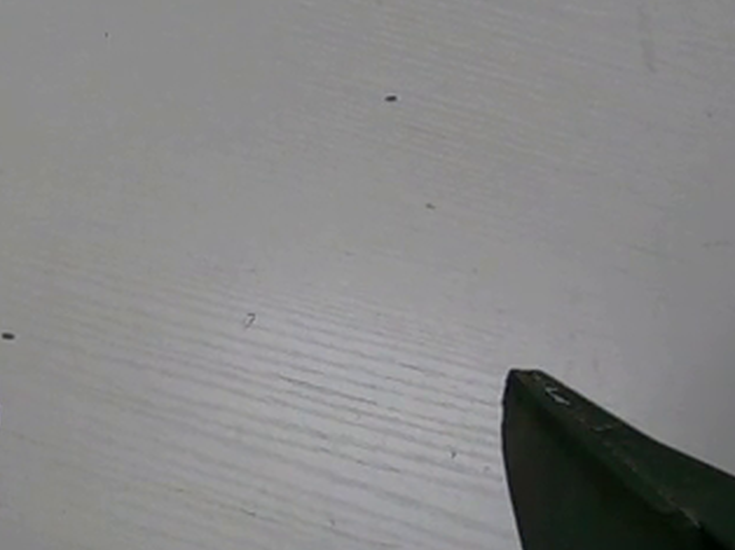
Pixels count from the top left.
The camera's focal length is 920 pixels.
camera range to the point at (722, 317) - 0.32 meters.
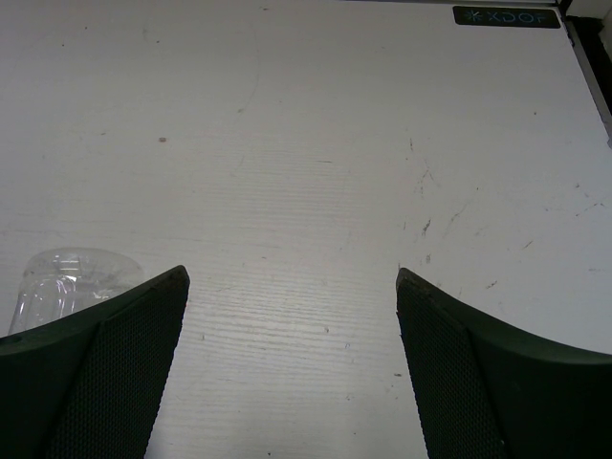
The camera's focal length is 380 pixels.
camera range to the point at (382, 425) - 0.22 meters.
